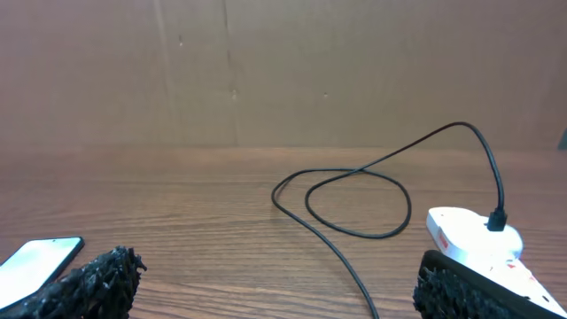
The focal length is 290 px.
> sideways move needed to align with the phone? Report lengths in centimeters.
left by 28.9
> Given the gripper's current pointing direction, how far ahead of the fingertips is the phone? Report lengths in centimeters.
17.9
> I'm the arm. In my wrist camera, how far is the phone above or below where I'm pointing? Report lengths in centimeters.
down by 18.2
